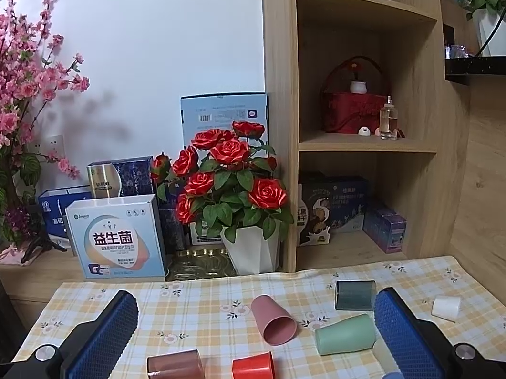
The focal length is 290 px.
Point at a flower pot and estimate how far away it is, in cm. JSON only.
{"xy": [252, 254], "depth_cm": 74.8}
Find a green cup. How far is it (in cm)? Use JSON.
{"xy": [355, 334], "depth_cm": 48.7}
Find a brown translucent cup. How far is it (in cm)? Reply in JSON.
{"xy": [178, 370], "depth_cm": 41.6}
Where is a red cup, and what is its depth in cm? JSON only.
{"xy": [254, 370], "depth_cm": 42.7}
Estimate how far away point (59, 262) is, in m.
0.884
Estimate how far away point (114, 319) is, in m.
0.089
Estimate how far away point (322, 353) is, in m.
0.493
